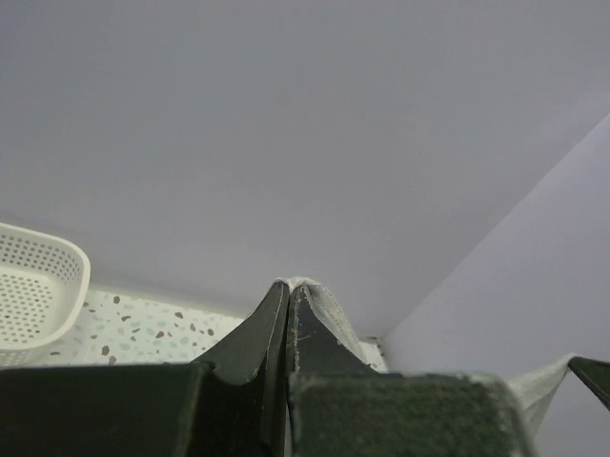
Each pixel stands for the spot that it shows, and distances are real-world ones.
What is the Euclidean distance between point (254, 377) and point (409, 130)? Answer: Roughly 70.2 cm.
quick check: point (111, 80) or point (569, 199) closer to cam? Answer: Point (111, 80), it seems.
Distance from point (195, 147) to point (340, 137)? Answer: It comes to 25.7 cm.
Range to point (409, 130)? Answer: Close to 70.3 cm.
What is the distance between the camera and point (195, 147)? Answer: It's roughly 63.3 cm from the lens.
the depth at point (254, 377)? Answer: Close to 6.4 cm.
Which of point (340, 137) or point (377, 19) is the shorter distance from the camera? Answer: Should be point (377, 19).
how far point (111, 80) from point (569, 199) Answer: Best guess: 91.8 cm.
